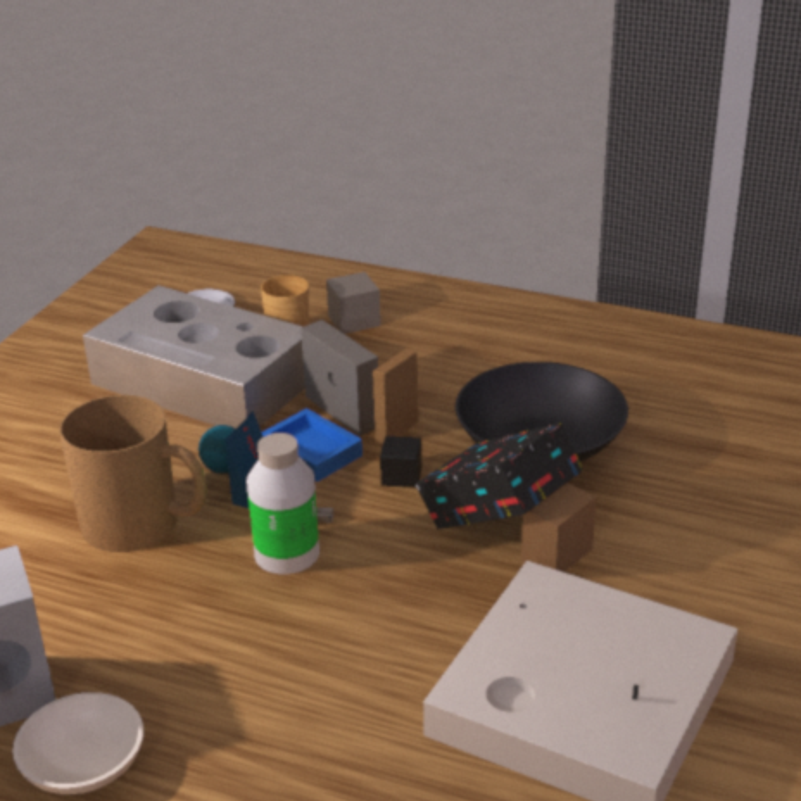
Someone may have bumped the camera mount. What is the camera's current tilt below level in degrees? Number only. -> 33
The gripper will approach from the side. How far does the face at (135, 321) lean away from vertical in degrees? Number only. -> 90
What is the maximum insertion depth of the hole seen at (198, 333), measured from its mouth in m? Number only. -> 0.01
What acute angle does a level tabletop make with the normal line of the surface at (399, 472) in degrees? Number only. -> 0
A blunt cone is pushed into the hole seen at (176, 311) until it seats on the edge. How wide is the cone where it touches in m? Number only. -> 0.04
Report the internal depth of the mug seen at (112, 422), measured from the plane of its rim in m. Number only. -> 0.09
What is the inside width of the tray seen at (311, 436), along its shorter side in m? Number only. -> 0.04
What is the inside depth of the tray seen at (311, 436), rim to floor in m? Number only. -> 0.01
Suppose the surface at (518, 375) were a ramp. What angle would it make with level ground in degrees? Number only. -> 59
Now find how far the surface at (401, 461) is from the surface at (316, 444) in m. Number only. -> 0.10
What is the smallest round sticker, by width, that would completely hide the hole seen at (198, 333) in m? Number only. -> 0.04
